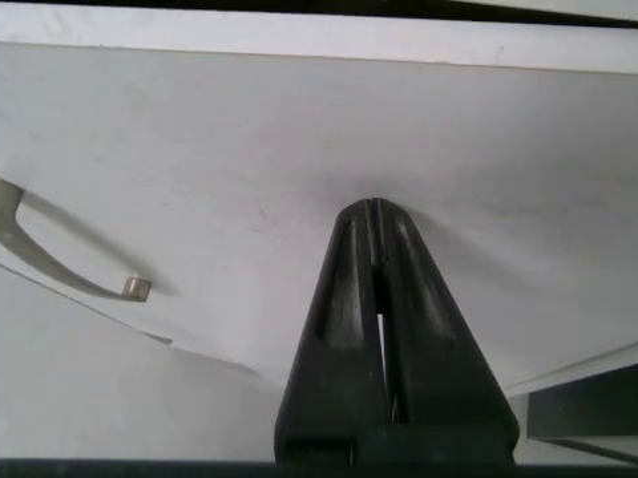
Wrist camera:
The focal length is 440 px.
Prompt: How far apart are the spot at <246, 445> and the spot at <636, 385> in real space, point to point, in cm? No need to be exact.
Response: Approximately 65 cm.

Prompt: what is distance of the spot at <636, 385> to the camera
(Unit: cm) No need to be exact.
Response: It's 48 cm away.

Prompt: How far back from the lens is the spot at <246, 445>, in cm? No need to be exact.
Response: That's 82 cm.

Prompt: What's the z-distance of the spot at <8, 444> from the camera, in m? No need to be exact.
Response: Looks like 0.82 m.

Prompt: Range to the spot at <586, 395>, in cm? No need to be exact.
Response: Around 59 cm.

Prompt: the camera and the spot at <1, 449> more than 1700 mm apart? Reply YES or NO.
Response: NO

